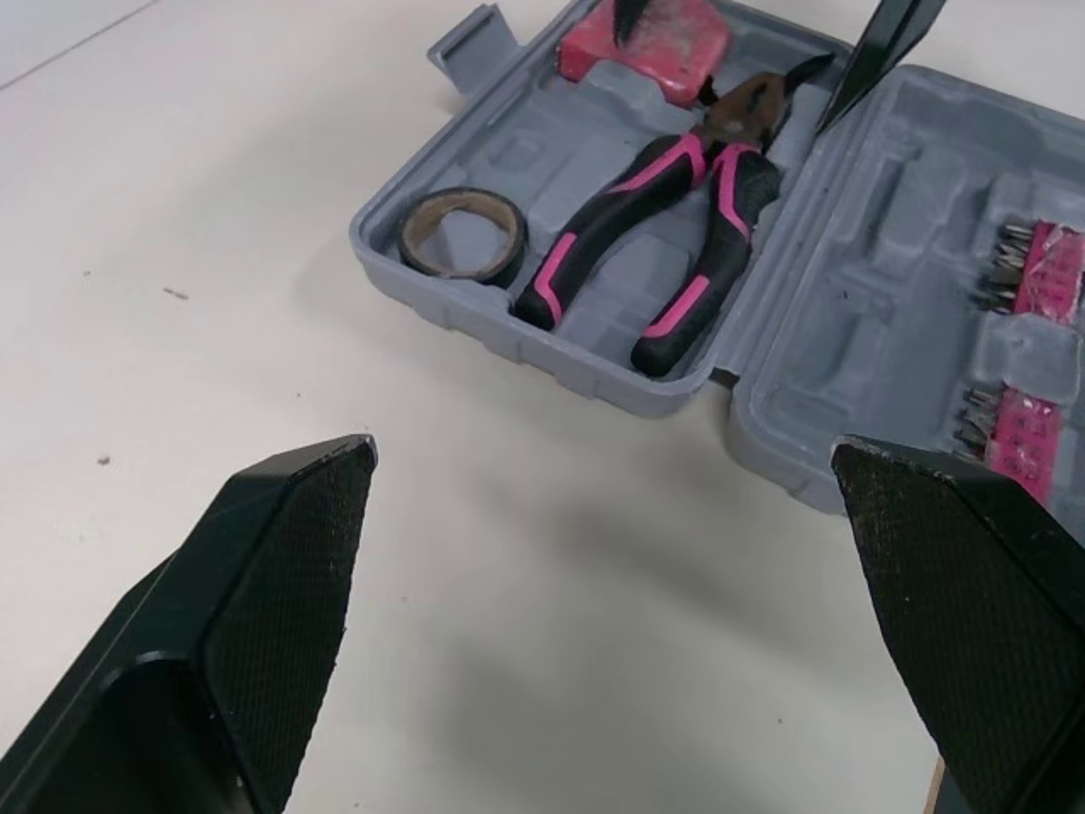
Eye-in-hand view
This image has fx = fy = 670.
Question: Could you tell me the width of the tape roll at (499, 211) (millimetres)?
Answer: Roughly 42 millimetres.

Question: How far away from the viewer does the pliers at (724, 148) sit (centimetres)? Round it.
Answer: The camera is 24 centimetres from the pliers at (724, 148).

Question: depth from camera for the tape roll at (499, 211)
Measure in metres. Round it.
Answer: Approximately 0.23 metres.

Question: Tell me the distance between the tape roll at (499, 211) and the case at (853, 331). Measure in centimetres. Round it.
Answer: Just about 12 centimetres.

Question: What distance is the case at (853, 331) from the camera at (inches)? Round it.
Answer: 8 inches or so.

